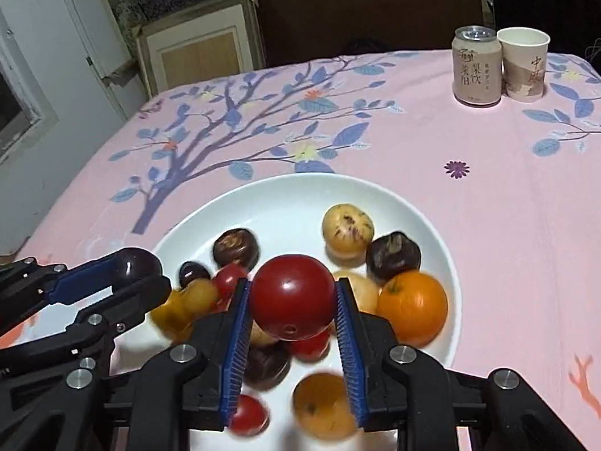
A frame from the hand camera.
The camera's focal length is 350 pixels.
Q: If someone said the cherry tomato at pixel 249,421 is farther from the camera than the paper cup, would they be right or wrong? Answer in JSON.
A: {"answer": "wrong"}
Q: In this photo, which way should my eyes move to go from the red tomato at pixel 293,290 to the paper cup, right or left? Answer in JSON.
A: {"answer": "right"}
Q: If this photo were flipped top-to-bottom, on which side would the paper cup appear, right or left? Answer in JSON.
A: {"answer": "right"}
